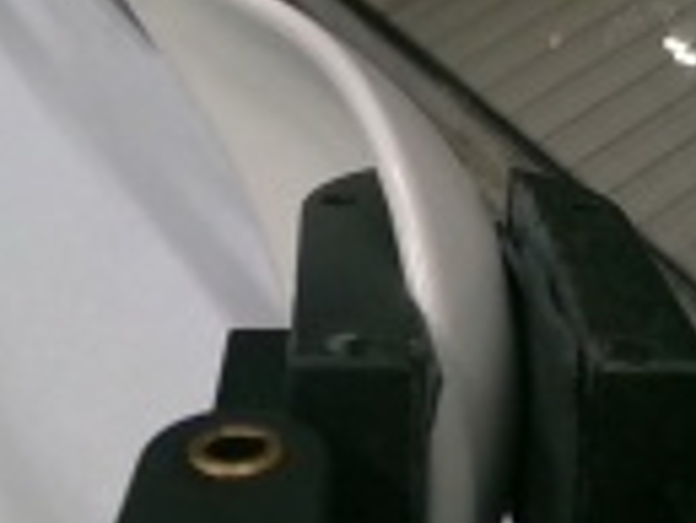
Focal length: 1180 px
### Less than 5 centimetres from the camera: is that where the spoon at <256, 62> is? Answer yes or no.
no

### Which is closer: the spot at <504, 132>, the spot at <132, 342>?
the spot at <504, 132>

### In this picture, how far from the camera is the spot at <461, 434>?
8.6 centimetres

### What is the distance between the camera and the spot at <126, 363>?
23.8 centimetres

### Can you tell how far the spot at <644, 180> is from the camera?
25.3 centimetres

